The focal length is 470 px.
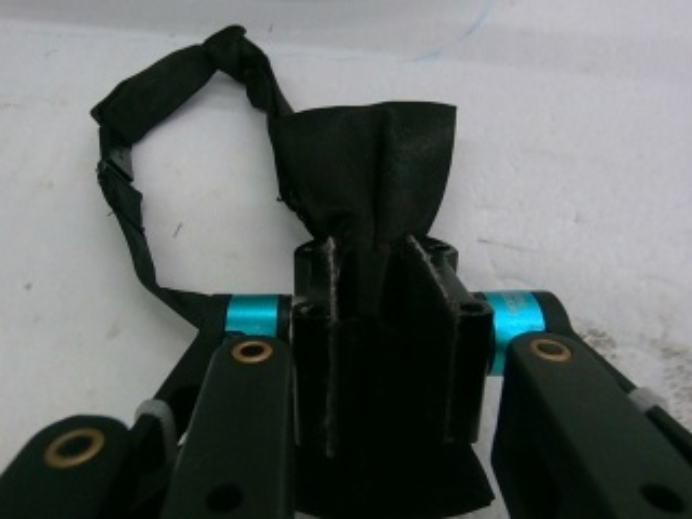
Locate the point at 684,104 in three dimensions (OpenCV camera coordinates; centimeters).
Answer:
(10.0, -4.6, 14.3)

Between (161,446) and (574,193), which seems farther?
(574,193)

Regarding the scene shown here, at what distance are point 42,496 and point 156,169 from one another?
0.376 ft

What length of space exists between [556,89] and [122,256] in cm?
14.0

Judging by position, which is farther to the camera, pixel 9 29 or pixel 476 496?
pixel 9 29

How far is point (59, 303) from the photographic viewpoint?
0.405 feet

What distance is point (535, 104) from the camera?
0.146 m

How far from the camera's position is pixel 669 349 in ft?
0.362

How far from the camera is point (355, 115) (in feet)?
0.385

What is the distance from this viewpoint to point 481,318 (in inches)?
2.89

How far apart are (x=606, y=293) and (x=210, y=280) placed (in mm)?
100

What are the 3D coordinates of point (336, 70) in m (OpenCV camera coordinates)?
(-0.003, -0.064, 0.158)

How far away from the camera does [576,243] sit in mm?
124

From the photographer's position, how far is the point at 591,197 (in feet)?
0.427

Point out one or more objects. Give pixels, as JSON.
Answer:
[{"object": "black fabric bow tie", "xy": [373, 163]}]

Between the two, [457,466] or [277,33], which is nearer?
[457,466]

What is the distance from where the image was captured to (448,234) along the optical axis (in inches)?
4.76

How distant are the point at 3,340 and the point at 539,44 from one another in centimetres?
18.5
